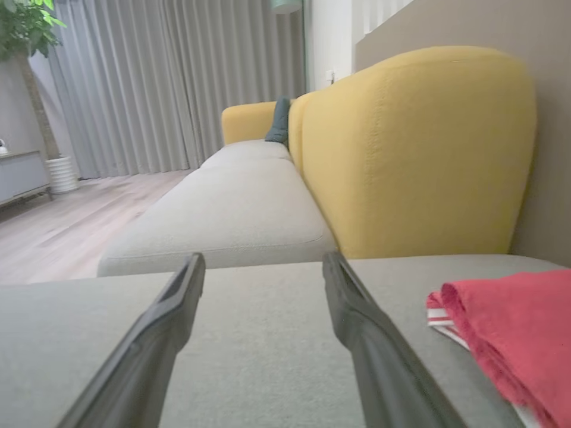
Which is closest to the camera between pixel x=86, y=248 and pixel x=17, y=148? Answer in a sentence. Pixel x=86, y=248 sits closer.
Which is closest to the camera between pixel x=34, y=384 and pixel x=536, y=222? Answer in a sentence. Pixel x=34, y=384 sits closer.
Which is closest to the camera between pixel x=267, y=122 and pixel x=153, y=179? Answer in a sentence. Pixel x=267, y=122 sits closer.
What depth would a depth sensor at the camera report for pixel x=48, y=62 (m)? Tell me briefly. Roughly 3.25 m.
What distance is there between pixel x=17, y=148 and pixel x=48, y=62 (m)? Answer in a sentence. The distance is about 1.28 m.
